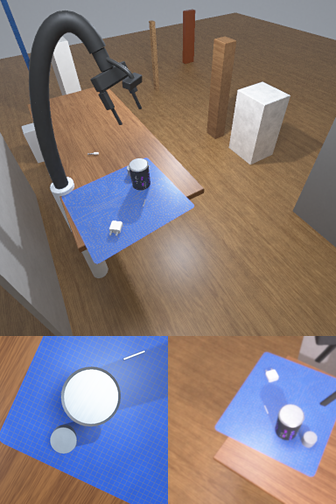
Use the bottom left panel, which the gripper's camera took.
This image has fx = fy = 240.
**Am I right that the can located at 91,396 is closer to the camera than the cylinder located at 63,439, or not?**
Yes

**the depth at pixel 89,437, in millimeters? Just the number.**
418

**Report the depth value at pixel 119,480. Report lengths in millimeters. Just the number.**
428

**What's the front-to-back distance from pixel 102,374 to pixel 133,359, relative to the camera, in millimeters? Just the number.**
109

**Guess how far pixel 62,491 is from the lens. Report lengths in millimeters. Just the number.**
426

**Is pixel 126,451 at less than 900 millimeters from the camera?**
Yes

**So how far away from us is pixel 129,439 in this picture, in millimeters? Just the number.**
421

